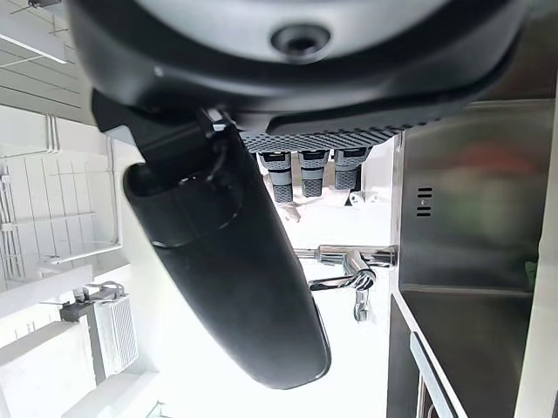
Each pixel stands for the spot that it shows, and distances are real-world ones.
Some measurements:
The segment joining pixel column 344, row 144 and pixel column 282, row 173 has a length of 67 millimeters.
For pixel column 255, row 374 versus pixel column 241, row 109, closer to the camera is pixel column 241, row 109.
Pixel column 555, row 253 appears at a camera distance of 102 millimeters.
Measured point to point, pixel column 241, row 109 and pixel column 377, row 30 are 28 millimeters apart.
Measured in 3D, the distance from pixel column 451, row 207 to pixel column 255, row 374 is 384 millimeters.
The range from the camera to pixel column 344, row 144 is 94 millimeters.
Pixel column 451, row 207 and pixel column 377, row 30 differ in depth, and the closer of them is pixel column 377, row 30.
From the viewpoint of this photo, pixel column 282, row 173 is 158 millimeters away.
